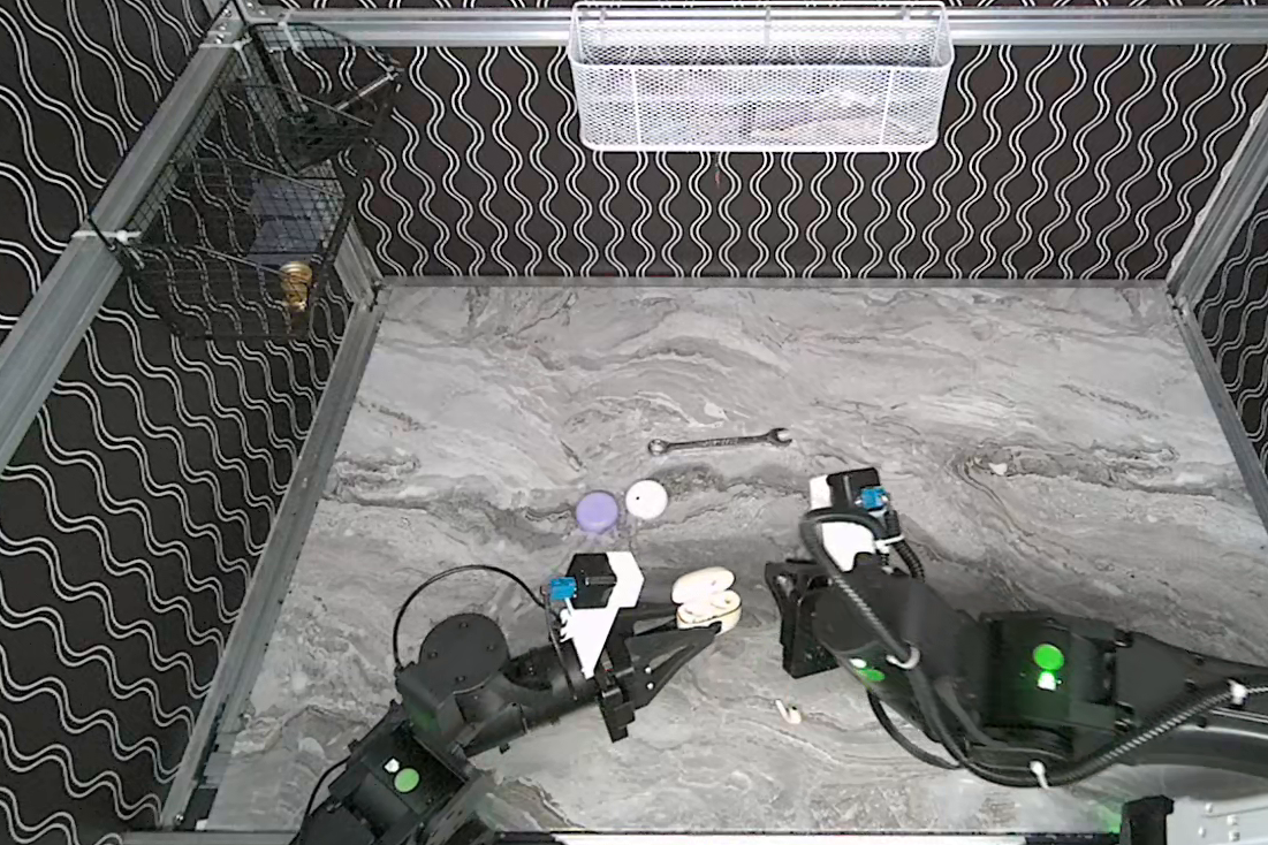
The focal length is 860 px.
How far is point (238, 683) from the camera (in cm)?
91.7
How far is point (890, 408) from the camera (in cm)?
109.4
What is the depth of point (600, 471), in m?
1.039
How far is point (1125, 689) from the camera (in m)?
0.471
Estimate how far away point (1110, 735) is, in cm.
46.1
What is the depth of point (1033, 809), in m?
0.809
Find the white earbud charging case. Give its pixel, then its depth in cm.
(639, 492), 100.4 cm
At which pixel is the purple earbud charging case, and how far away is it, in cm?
(598, 511), 98.2 cm
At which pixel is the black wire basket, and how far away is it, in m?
(240, 227), 0.949 m
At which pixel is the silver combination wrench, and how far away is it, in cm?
(776, 435), 106.1 cm
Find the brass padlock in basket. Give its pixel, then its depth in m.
(295, 275), 0.832 m
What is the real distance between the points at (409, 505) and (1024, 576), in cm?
70.8
